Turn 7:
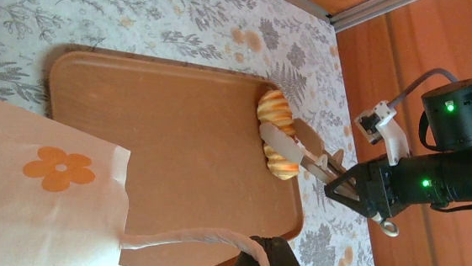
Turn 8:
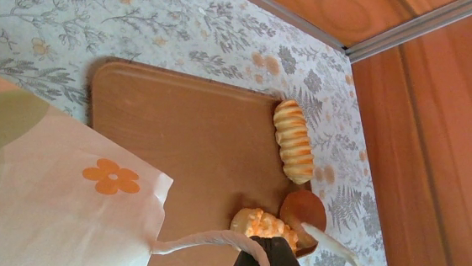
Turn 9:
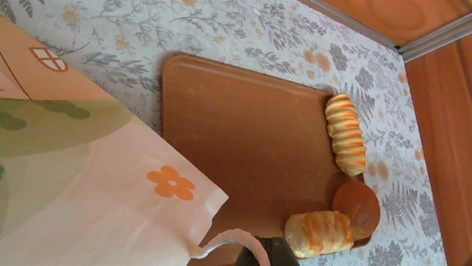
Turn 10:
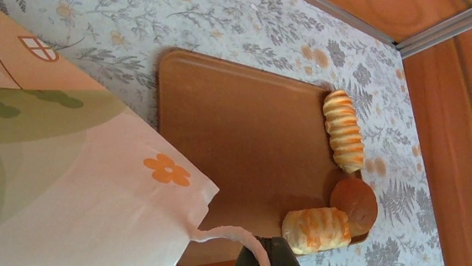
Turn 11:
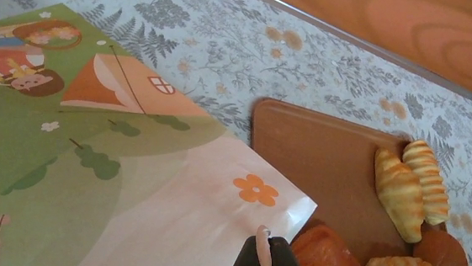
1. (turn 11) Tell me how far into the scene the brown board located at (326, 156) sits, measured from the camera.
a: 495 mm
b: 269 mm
a
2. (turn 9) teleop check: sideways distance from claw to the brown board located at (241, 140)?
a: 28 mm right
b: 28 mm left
b
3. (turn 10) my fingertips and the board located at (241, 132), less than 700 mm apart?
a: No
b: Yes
b
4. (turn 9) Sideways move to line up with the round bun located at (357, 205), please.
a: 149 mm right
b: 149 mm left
a
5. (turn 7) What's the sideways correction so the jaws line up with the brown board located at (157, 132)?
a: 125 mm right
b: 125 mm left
b
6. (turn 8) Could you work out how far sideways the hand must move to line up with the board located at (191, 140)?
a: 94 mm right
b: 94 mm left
b
